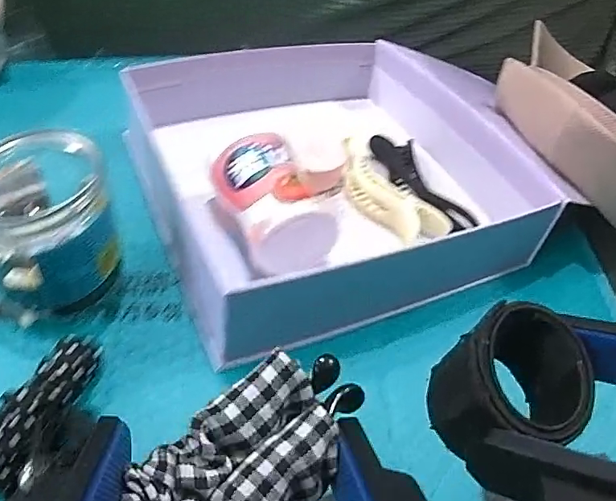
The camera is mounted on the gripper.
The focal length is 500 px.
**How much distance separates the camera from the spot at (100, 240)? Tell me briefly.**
Looking through the camera, the spot at (100, 240) is about 22.1 cm away.

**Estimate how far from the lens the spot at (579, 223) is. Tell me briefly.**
Relative to the camera, the spot at (579, 223) sits at a depth of 35.7 cm.

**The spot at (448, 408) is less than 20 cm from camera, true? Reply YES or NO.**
YES

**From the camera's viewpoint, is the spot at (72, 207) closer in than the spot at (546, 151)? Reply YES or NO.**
YES

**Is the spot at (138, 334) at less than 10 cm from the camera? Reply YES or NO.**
NO

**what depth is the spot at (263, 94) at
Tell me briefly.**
The spot at (263, 94) has a depth from the camera of 39.3 cm.

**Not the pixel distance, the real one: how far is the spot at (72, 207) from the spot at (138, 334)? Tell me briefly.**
From the spot at (72, 207) to the spot at (138, 334) it is 7.9 cm.

